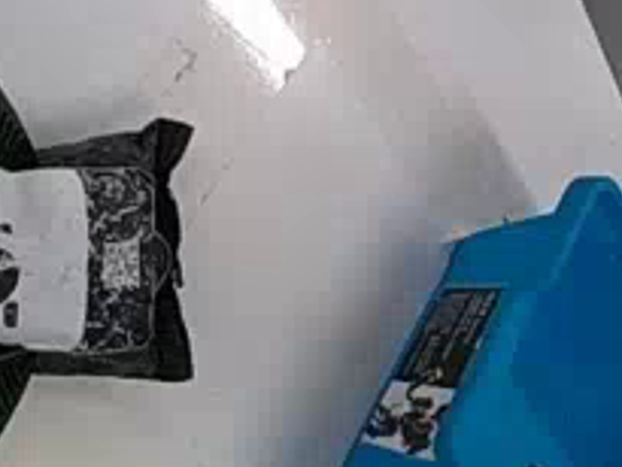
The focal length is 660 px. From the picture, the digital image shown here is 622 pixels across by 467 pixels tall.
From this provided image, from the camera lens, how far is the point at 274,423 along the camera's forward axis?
0.929 ft

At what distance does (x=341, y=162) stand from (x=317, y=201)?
23 millimetres

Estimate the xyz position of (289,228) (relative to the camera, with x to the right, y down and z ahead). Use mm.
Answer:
(-10, -2, 286)

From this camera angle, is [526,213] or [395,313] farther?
[526,213]

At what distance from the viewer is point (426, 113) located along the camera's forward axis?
0.348 meters

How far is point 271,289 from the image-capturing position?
28.0 cm

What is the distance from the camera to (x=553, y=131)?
44.1 centimetres

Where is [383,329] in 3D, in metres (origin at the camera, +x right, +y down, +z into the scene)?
(0.035, 0.048, 0.332)

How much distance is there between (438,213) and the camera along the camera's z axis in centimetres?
35.8

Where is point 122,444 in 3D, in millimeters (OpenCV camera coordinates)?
(-69, 77, 231)

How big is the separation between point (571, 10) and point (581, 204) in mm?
202

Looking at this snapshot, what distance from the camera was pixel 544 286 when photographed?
28.7 cm

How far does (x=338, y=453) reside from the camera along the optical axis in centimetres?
31.0

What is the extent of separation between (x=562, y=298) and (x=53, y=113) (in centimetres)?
29.2

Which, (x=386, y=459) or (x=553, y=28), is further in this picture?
(x=553, y=28)

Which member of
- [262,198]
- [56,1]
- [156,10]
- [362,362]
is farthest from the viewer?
[362,362]

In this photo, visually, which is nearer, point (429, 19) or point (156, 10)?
point (156, 10)

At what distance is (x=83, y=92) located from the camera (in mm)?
219

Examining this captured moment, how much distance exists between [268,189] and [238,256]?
0.032m

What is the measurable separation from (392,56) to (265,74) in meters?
0.082

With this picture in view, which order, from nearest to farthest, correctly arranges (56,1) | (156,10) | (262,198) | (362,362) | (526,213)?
(56,1) → (156,10) → (262,198) → (362,362) → (526,213)

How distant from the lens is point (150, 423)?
0.239 m

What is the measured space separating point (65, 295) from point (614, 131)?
448 millimetres
